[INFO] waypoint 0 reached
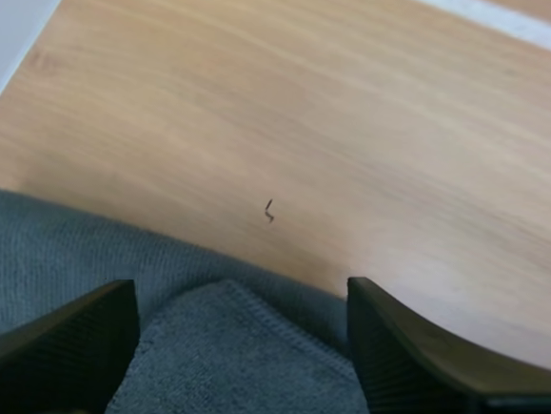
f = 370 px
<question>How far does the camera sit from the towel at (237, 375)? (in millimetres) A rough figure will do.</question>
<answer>149</answer>
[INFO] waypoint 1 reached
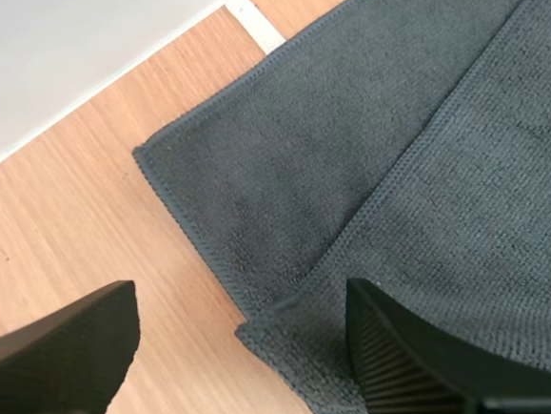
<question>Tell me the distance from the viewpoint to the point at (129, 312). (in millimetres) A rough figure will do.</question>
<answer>113</answer>
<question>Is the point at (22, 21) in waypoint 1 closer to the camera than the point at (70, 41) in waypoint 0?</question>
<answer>yes</answer>
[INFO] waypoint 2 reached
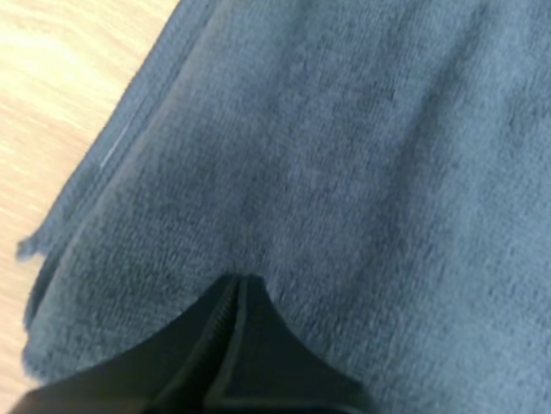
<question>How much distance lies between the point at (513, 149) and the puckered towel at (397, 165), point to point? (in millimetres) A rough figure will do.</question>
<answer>45</answer>
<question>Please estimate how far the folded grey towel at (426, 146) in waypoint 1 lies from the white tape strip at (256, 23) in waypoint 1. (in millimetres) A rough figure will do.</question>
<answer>93</answer>
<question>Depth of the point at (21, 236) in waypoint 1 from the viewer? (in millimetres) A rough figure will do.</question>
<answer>157</answer>
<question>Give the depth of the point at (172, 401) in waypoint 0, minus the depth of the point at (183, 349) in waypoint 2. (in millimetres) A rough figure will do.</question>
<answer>76</answer>
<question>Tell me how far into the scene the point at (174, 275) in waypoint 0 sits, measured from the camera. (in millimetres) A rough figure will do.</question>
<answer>152</answer>
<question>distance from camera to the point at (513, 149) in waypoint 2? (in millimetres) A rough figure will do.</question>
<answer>133</answer>
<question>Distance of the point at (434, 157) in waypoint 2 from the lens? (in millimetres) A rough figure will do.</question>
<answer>127</answer>
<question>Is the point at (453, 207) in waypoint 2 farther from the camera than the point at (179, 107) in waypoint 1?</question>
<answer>no</answer>
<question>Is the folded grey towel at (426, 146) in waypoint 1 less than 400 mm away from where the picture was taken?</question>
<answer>yes</answer>
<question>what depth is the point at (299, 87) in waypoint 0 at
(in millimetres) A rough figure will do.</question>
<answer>171</answer>
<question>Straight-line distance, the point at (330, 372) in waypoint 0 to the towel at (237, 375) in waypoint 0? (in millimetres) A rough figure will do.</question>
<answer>37</answer>
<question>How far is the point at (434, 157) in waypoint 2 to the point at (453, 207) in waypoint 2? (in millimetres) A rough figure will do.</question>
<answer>18</answer>
